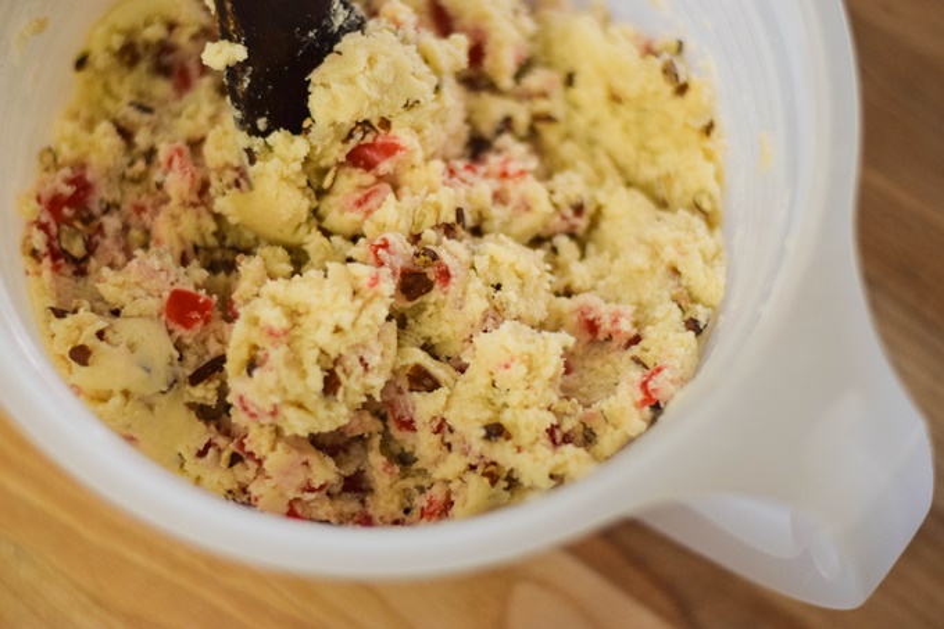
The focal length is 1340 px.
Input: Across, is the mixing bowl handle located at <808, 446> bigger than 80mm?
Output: no
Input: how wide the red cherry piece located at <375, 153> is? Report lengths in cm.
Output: That'd be about 0.7cm.
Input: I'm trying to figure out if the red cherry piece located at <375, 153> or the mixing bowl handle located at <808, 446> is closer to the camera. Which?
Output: The mixing bowl handle is nearer.
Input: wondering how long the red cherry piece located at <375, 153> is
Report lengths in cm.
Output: About 1.6cm, I think.
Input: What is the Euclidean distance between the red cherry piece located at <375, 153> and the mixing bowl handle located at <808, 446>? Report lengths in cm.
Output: Best guess: 14.5cm.
